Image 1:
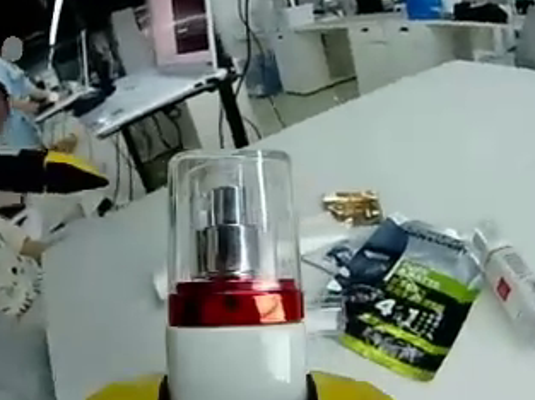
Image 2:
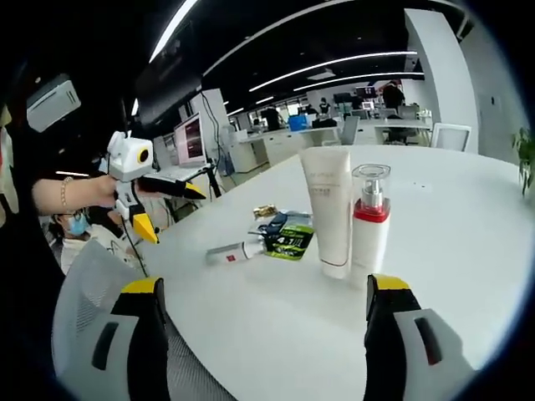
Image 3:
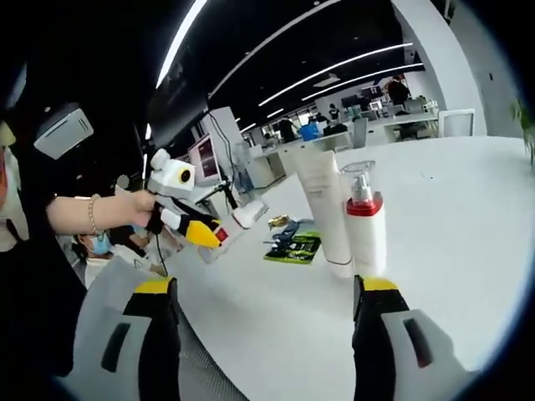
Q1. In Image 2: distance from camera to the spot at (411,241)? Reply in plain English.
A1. Looks like 9.3 in.

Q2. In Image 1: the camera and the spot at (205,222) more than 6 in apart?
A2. No.

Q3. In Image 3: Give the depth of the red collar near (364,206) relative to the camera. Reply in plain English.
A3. Roughly 6.4 in.

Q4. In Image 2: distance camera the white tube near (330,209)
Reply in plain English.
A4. Maybe 7.5 in.

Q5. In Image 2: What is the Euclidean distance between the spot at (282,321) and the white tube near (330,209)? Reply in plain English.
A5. Roughly 6.3 in in a straight line.

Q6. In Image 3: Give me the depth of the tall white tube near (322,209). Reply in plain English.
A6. Close to 8.3 in.

